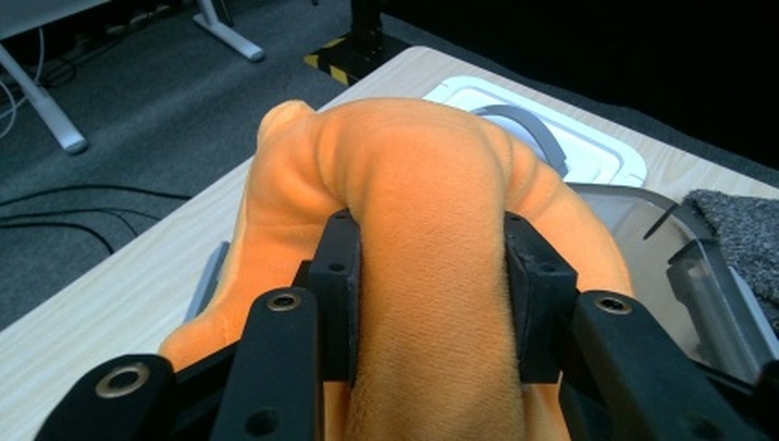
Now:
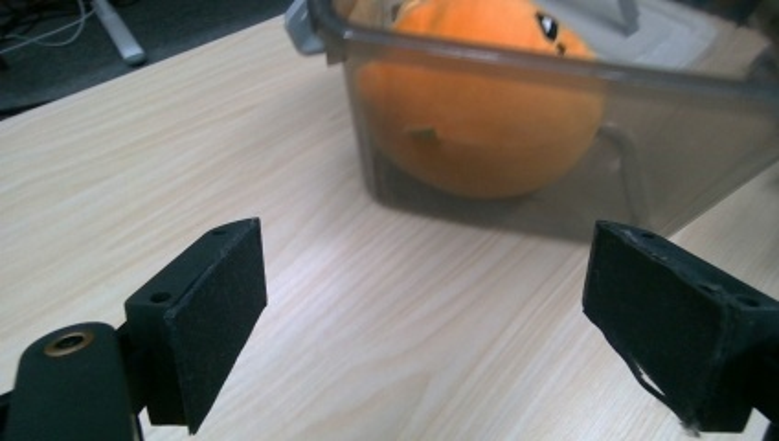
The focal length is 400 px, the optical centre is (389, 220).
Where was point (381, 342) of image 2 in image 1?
out of view
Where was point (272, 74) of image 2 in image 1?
[190, 294]
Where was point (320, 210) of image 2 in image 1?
out of view
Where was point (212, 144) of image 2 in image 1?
hidden
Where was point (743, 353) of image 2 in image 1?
on the gripper
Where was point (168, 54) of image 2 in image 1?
[110, 136]
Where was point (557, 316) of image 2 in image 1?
out of view
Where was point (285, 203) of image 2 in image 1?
out of view
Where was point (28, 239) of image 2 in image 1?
out of view
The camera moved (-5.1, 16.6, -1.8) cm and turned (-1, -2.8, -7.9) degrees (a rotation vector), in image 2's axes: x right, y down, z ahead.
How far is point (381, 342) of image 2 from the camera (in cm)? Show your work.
In image 1: out of view, so can't triangulate
Depth ≈ 21.6 cm
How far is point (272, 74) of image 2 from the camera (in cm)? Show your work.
In image 1: (190, 294)
Lens distortion: small
Without the rotation = (190, 294) rotated by (1, 2.8, 7.9) degrees = (207, 259)
Disparity in y = 259 - 74 = 185 px
Pixels from centre = 259 - 220 = 39 px
Depth = (focal length × move down - pixels from centre × move ahead) / disparity = (400 × 16.6 - 39 × (-1.8)) / 185 = (6640 - (-70.2)) / 185 = 6710.2 / 185 = 36.3 cm
